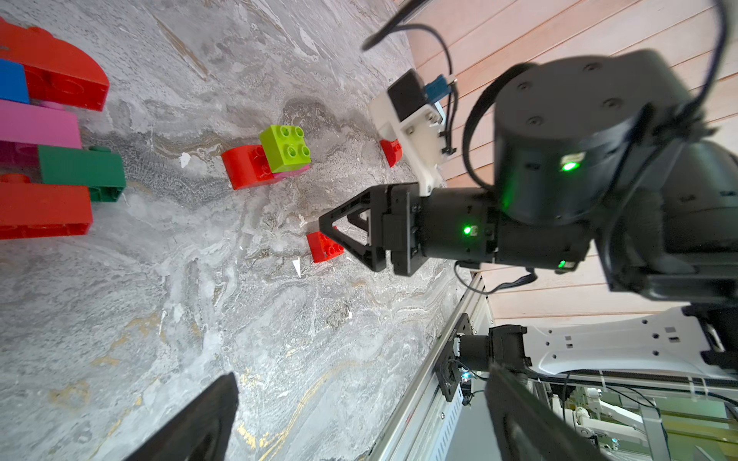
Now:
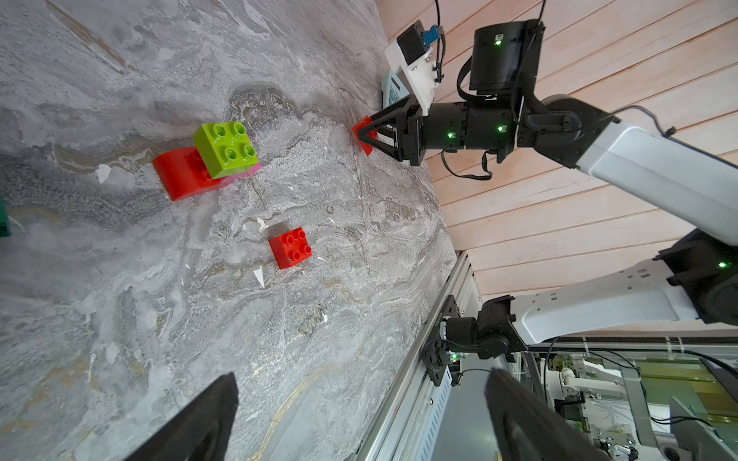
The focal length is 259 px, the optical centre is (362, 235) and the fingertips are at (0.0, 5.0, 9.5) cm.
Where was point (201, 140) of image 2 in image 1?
[267, 138]
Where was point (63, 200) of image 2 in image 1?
[154, 178]
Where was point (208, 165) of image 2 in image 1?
[270, 160]
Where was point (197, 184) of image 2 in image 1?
[255, 177]
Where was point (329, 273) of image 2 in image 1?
[356, 274]
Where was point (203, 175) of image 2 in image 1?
[263, 170]
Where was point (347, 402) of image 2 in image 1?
[365, 399]
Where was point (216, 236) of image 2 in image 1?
[265, 225]
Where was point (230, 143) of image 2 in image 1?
[291, 143]
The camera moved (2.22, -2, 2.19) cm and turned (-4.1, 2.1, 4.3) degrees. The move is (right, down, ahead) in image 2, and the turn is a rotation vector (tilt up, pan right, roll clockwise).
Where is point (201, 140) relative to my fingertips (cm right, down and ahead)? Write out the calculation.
Match in image 1: (267, 138)
Lens distortion: small
With the camera's turn undone = (267, 138) rotated by (4.1, -2.1, -4.3) degrees = (245, 123)
Shift in x = 245 - 201 = 44 px
Pixels from centre = 245 - 362 = -117 px
Depth = (focal length * move right - pixels from centre * move ahead) / shift = (259 * 2.22 - (-117) * 2.19) / 44 = (574.98 - (-256.23)) / 44 = 831.21 / 44 = 18.9 cm
Right of the camera ≈ -11.8 cm
Down from the camera ≈ -6.6 cm
Offset = (right, down, depth) - fingertips = (-11.8, -6.6, 18.9) - (0.0, 5.0, 9.5) = (-11.8, -11.6, 9.4) cm
Between the fingers? no
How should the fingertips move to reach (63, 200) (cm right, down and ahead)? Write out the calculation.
Match in image 1: (154, 178)
Lens distortion: small
With the camera's turn undone = (154, 178) rotated by (4.1, -2.1, -4.3) degrees = (130, 173)
Shift in x = 130 - 63 = 67 px
Pixels from centre = 130 - 362 = -232 px
Depth = (focal length * move right - pixels from centre * move ahead) / shift = (259 * 2.22 - (-232) * 2.19) / 67 = (574.98 - (-508.08)) / 67 = 1083.06 / 67 = 16.2 cm
Right of the camera = (x - centre x) * depth / focal length = (63 - 362) * 16.2 / 259 = -18.7 cm
Down from the camera = (y - centre y) * depth / focal length = (200 - 235) * 16.2 / 259 = -2.2 cm
Offset = (right, down, depth) - fingertips = (-18.7, -2.2, 16.2) - (0.0, 5.0, 9.5) = (-18.7, -7.2, 6.7) cm
Between the fingers? no
